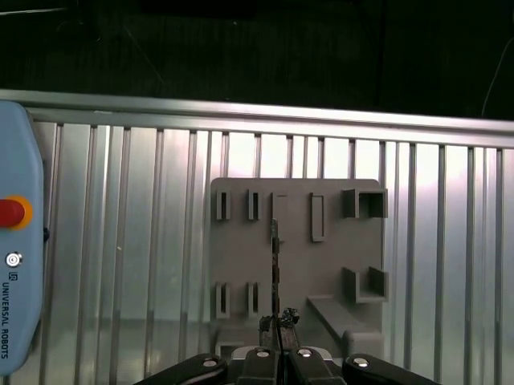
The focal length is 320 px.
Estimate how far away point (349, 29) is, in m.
1.231
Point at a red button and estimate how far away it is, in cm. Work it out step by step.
Pixel: (11, 208)
Edge pixels: (12, 200), (12, 226)
Apparent size = 226 - 200 = 26 px
True size ≈ 2.7 cm
Distance from the camera = focal length * true size / apparent size = 320 * 2.7 / 26 = 33.2 cm
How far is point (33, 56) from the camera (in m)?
1.144
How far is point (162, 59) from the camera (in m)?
1.179
